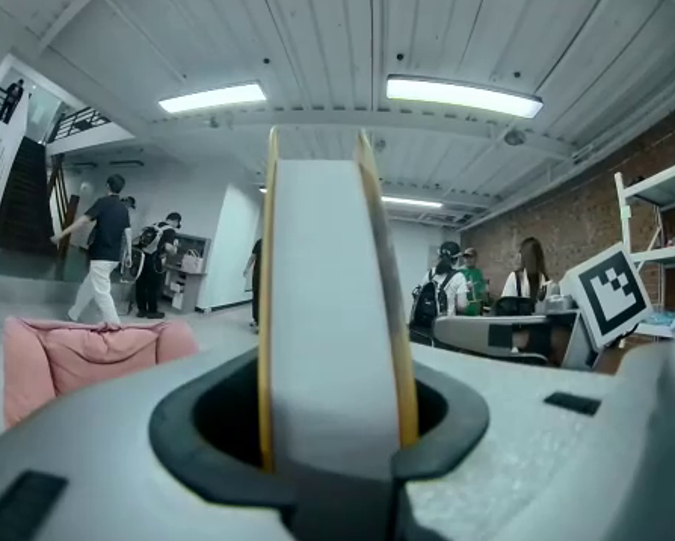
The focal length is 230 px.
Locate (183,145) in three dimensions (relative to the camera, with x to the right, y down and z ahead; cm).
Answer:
(-268.2, -209.7, 305.1)

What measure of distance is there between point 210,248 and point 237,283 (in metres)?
1.250

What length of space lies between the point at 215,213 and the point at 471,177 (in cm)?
440.1

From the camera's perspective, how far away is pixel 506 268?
3473 mm

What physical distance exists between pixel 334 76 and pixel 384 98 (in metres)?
0.565

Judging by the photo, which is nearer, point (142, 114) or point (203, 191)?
point (142, 114)

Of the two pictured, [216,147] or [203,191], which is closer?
[216,147]

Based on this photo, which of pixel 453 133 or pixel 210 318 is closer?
pixel 453 133

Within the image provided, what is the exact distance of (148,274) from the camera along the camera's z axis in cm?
251.5

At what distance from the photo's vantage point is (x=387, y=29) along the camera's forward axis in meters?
1.077

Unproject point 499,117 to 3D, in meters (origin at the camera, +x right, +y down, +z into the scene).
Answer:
(1.750, -1.507, 1.803)

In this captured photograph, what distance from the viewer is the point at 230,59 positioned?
138.5 centimetres

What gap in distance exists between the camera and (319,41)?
48.48 inches

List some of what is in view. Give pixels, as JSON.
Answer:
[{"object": "book", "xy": [332, 298]}]

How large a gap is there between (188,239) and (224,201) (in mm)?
942

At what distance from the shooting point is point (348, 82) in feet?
5.525

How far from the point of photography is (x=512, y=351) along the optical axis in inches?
6.53

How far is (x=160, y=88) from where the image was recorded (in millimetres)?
1653
